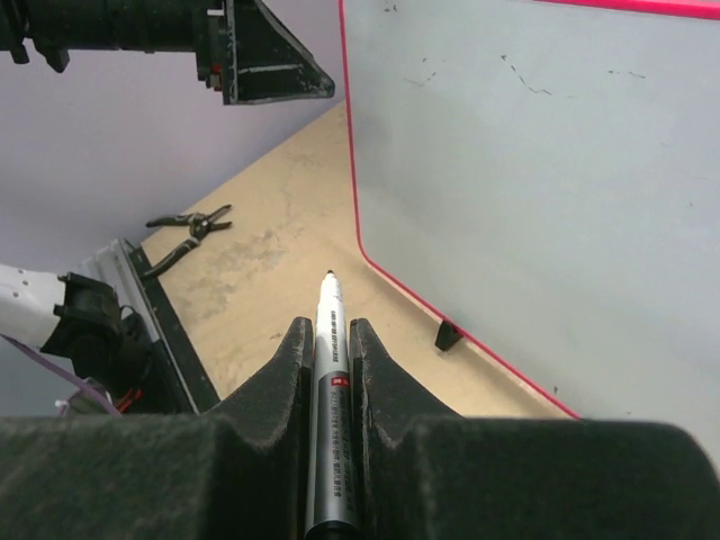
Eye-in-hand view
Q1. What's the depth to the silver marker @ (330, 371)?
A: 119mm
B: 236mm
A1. A

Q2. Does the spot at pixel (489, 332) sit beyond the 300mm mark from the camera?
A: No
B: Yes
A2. B

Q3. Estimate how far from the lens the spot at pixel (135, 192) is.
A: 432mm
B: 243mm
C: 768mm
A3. C

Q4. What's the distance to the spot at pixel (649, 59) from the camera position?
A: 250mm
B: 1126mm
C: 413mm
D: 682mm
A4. A

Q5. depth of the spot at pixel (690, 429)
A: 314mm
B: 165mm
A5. A

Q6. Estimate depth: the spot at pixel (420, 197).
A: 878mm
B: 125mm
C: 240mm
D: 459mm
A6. D

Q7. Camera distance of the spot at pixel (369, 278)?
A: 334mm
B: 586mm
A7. B

